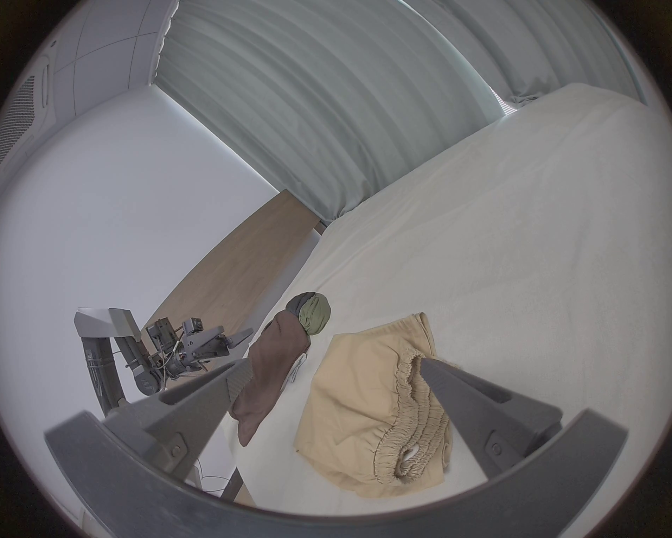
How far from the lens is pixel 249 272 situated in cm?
101.4

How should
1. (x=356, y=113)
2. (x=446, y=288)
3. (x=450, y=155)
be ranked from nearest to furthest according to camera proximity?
1. (x=446, y=288)
2. (x=450, y=155)
3. (x=356, y=113)

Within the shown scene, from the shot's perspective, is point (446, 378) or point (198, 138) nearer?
point (446, 378)

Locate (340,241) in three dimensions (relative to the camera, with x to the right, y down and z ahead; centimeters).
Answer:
(2.2, -14.2, 93.5)

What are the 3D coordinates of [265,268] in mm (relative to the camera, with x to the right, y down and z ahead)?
(-435, -2, 1083)

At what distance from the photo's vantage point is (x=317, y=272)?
85.0 cm

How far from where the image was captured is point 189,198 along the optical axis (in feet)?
3.125

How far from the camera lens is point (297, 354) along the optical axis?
46.3cm

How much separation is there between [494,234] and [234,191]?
1469 millimetres

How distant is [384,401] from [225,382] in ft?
0.765

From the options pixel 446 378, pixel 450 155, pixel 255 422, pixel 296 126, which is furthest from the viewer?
pixel 296 126

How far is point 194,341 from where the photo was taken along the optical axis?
0.259m

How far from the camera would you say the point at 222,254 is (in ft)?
3.111

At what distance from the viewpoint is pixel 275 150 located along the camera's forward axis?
116.1cm

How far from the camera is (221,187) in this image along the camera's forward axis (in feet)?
3.659

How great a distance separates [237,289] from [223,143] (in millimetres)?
1281

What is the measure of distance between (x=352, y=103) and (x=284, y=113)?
46.6 cm

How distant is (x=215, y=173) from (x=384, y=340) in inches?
60.42

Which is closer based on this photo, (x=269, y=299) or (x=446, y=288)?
(x=446, y=288)

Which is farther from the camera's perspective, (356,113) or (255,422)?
(356,113)

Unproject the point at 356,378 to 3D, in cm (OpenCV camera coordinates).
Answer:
(3.3, 17.5, 26.3)

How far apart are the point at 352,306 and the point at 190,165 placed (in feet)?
4.907

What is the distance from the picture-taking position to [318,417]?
227 millimetres
